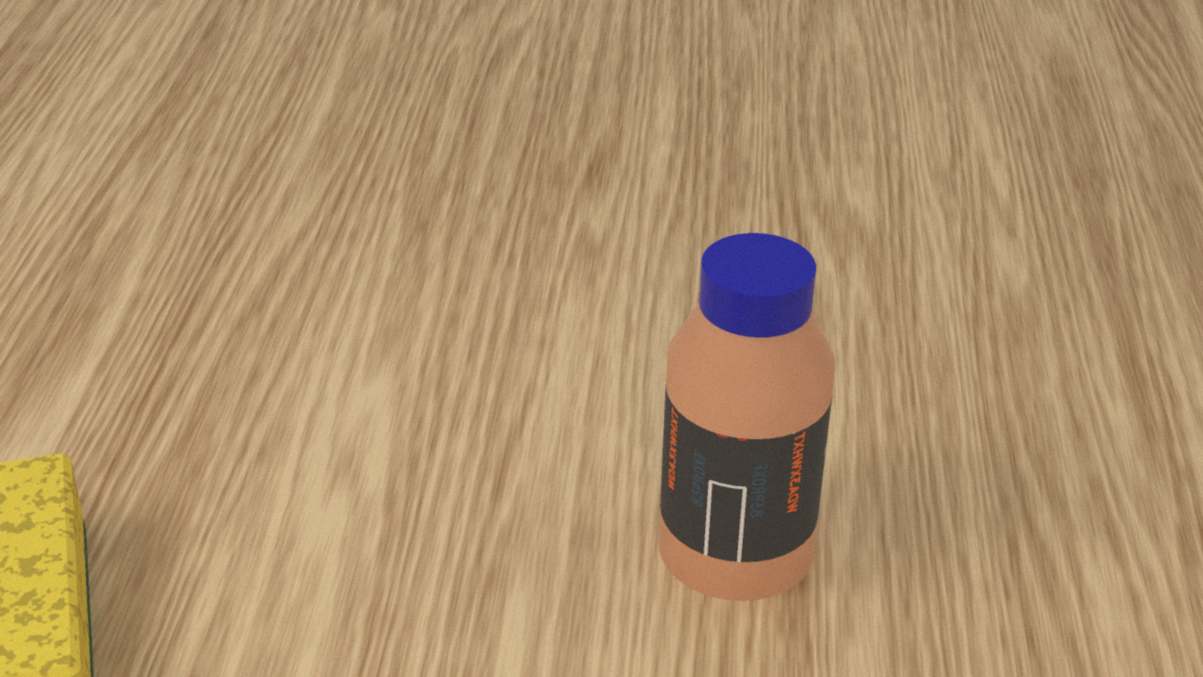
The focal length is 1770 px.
Operator: So how far away from us is the bottle at [746, 423] in this picture, in millimetres?
Robot: Its depth is about 464 millimetres.
Operator: I want to know how far the point at [692, 306] is from the camera. Report lengths in millimetres.
Robot: About 620 millimetres from the camera.
Operator: Identify the one closer to the camera: the point at [834, 410] or the point at [798, 401].
Robot: The point at [798, 401] is closer.
Operator: Which object lies further away from the lens, the point at [589, 475] or the point at [705, 301]?
Robot: The point at [589, 475] is farther.
Operator: Camera-to-point at [527, 665] range, in millimetres?
Robot: About 481 millimetres from the camera.
Operator: Find the distance between the point at [807, 396] and the camera. Report lengths in millimetres.
Robot: Estimated at 465 millimetres.
Operator: Based on this photo, what's the distance between the point at [798, 401] and the bottle at [746, 423], in millimetres?
Robot: ~15 millimetres
